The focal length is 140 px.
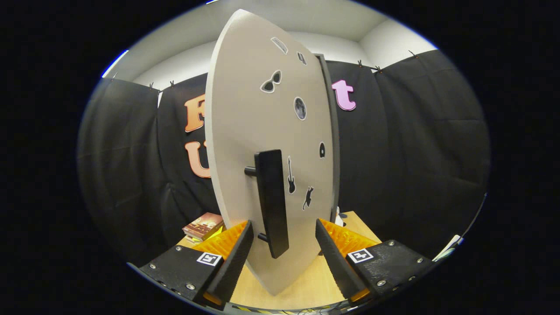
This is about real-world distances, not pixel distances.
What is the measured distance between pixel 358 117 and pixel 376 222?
1.050m

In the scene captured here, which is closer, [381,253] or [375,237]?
[381,253]

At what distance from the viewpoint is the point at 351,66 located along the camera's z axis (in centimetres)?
80.4

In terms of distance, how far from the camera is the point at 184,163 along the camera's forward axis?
83.5cm

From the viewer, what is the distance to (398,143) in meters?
0.810

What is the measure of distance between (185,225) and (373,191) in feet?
4.998

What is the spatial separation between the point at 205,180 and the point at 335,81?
4.096 ft

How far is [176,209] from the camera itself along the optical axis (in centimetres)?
81.1

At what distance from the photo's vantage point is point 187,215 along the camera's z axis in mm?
849

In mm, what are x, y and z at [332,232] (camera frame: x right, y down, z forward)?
(45, 73, 111)

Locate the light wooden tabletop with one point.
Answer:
(306,284)

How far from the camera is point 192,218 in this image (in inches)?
33.81

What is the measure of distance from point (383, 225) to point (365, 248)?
1373 millimetres

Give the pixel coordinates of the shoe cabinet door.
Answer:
(254, 123)

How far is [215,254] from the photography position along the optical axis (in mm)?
69

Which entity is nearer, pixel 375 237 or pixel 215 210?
pixel 375 237

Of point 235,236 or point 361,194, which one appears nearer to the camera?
point 235,236

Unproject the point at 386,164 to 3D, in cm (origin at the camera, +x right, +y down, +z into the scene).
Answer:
(79.6, 1.0, 90.6)

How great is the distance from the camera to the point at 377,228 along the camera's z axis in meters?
0.993
